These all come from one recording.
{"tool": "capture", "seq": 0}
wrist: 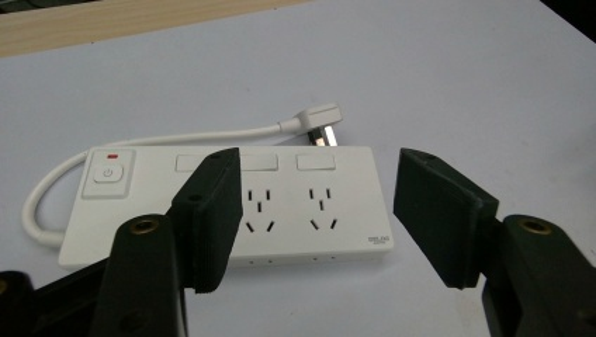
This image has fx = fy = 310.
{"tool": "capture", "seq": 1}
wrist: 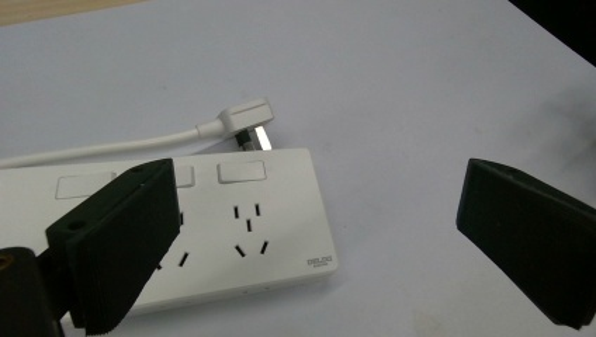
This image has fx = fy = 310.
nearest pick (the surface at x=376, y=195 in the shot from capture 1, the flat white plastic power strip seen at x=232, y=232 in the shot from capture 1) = flat white plastic power strip seen at x=232, y=232 in the shot from capture 1
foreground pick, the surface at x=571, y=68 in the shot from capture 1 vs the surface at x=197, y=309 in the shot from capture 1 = surface at x=197, y=309 in the shot from capture 1
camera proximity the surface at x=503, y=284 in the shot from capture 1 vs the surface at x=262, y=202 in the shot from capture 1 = surface at x=262, y=202 in the shot from capture 1
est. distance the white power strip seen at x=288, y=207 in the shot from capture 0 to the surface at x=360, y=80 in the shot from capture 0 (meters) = 0.172
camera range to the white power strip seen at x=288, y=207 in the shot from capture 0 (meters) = 0.214
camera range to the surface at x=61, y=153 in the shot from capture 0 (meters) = 0.238
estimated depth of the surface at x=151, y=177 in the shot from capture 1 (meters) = 0.080
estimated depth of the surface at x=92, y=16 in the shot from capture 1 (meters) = 0.267
